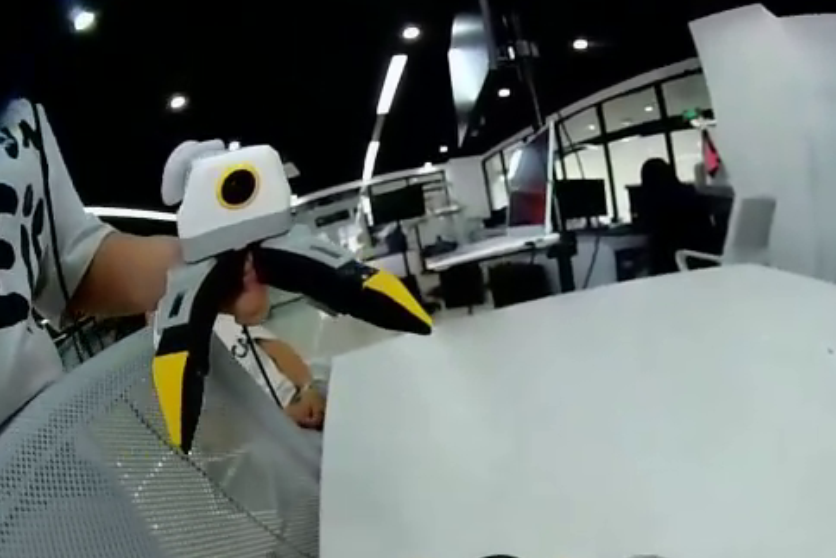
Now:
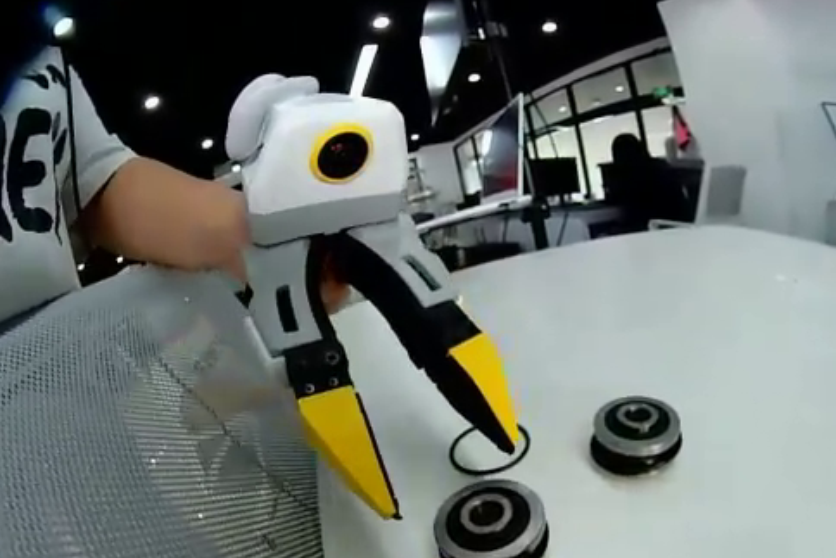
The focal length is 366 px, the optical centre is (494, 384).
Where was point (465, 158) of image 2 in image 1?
[493, 172]
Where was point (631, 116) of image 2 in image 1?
[660, 138]
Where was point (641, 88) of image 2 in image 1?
[671, 110]
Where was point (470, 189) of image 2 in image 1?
[497, 204]
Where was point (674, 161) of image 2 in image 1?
[703, 188]
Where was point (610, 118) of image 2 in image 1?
[639, 138]
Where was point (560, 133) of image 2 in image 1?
[588, 152]
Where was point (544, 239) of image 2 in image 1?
[570, 274]
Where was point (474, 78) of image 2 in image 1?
[504, 93]
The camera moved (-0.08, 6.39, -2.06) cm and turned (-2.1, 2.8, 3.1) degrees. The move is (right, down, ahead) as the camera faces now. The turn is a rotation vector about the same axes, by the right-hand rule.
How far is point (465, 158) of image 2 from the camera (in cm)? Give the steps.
Same point in image 1: (493, 172)
Lens distortion: too large to triangulate
Estimated depth ≈ 446.1 cm
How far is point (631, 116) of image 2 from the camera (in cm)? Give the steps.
Same point in image 1: (660, 138)
Lens distortion: too large to triangulate
Estimated depth ≈ 267.4 cm
